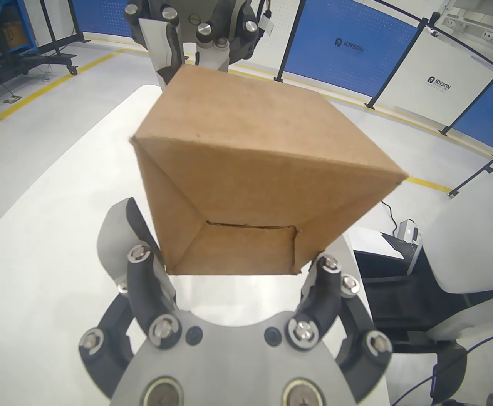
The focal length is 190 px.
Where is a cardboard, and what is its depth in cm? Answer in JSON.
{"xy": [255, 173], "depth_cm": 5.6}
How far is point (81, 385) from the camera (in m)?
0.166
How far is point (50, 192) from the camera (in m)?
0.290
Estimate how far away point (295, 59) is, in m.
2.465
